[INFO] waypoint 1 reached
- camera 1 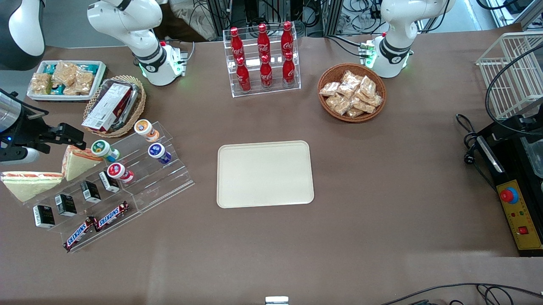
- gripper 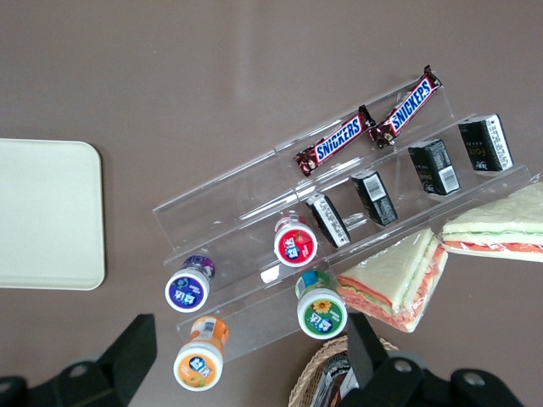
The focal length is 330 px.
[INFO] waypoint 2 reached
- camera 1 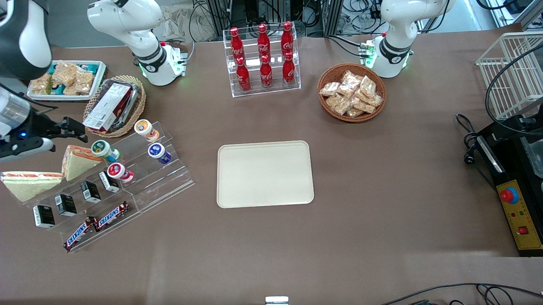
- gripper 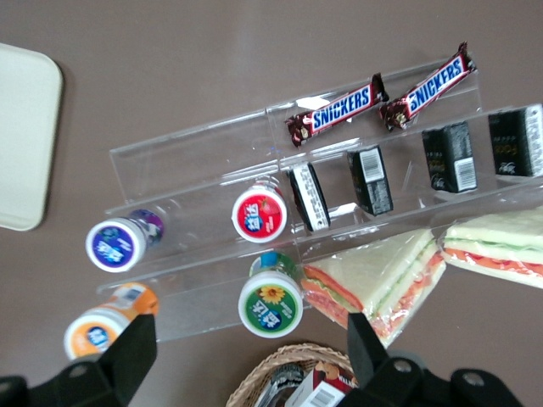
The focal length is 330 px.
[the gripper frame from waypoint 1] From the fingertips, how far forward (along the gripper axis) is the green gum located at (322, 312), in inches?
7.8
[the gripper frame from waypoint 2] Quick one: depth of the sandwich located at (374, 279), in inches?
10.7
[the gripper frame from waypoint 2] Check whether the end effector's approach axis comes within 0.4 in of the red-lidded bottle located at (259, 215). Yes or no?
no
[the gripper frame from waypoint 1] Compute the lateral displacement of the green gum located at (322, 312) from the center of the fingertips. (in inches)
2.4 right
